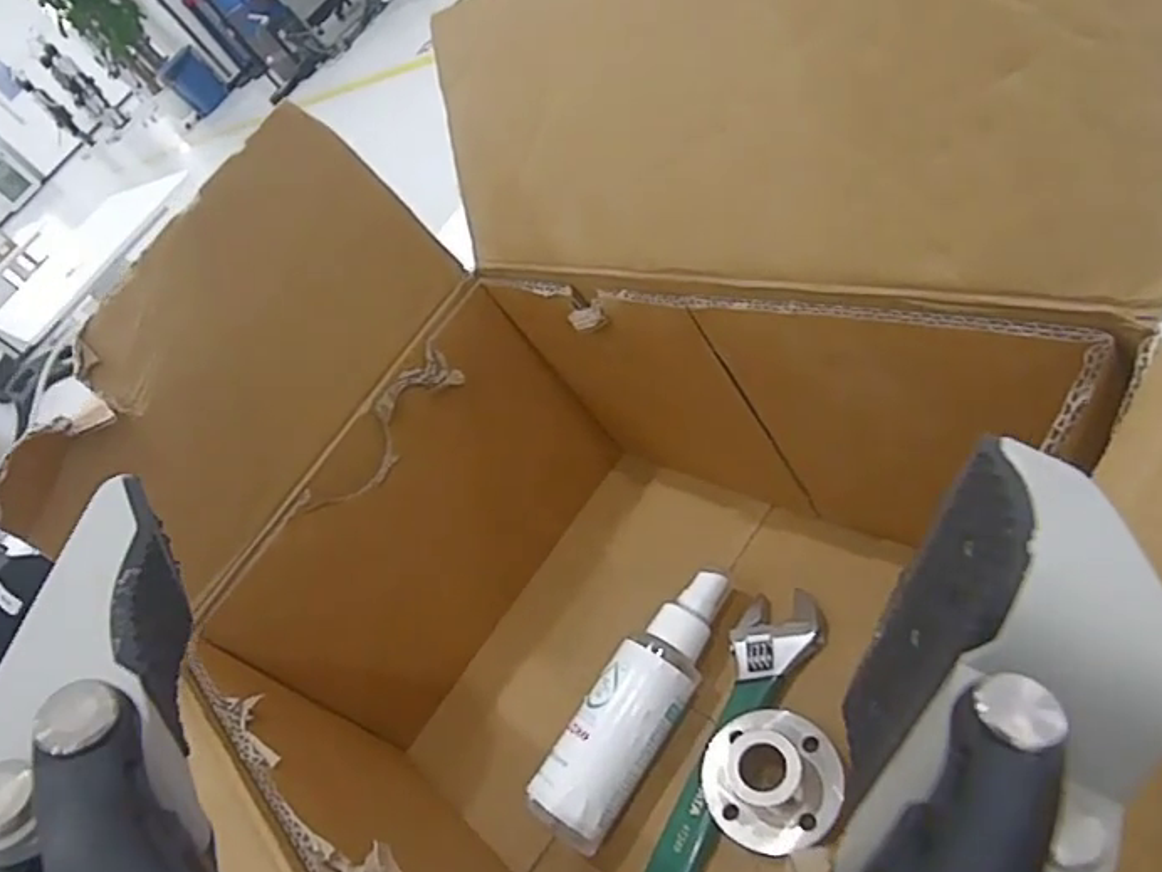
(1) In this picture, how far from the camera is the white spray bottle? (in centimetres) Write numbers in words.
Solution: thirty-five centimetres
(2) I'm curious how long the white spray bottle is. (in centimetres) Write numbers in words.
Solution: thirteen centimetres
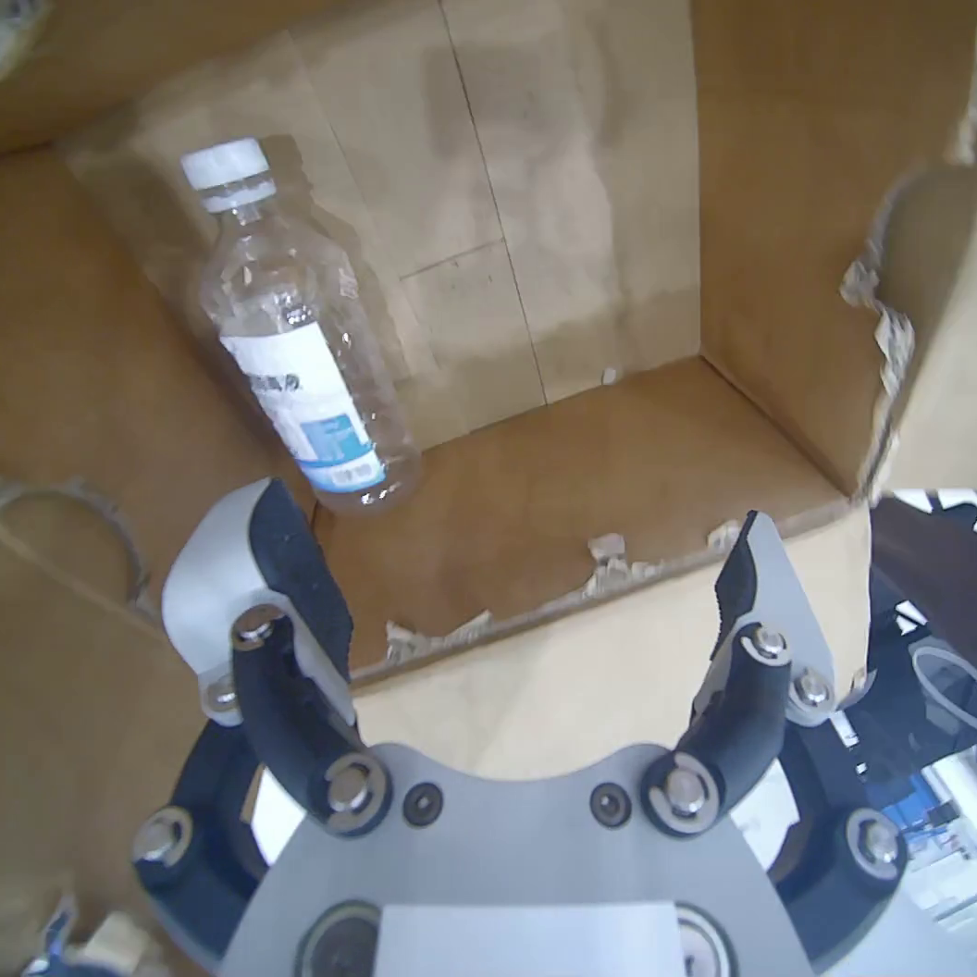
(3) In this picture, how far from the camera is the white cap located at (236, 161)? (in centimetres) Write numbers in words.
Solution: sixteen centimetres
(4) I'm curious how long the bottle is. (in centimetres) Write numbers in words.
Solution: eighteen centimetres
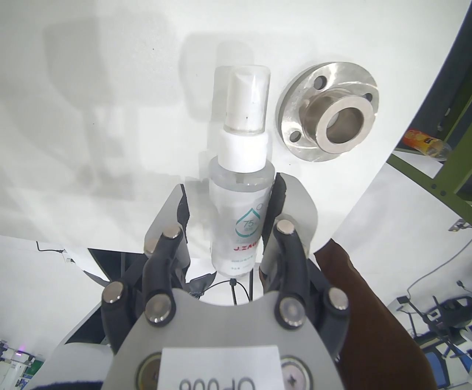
(5) In this picture, how far from the camera is the spray bottle located at (241, 174)? (in centimetres) Write numbers in words.
Solution: nine centimetres
